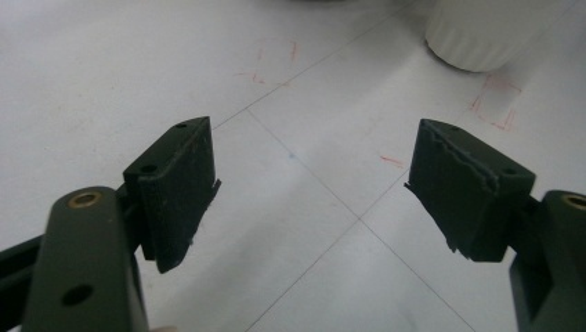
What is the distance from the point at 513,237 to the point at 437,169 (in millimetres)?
27

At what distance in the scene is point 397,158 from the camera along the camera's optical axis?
172 mm

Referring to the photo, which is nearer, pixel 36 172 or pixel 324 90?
pixel 36 172

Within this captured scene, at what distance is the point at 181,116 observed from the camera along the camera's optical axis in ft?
0.567

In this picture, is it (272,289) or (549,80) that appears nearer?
(272,289)

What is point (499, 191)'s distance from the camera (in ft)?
0.238

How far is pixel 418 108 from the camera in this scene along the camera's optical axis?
19.2 centimetres

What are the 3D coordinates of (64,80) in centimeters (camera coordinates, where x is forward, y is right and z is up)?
(17.7, -13.6, 5.1)

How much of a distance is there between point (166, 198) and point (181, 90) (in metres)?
0.126

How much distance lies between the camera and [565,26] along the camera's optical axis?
244 millimetres

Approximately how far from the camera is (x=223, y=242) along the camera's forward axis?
14.0 cm

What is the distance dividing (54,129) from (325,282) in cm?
16.3

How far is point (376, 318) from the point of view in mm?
129

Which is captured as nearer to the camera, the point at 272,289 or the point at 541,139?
the point at 272,289

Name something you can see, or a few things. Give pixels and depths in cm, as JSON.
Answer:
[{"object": "cup", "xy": [485, 33], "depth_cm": 17.9}]

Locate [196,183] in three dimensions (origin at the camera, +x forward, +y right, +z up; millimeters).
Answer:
(93, -29, -6)

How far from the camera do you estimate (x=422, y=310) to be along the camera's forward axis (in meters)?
0.133

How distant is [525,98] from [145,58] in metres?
0.255
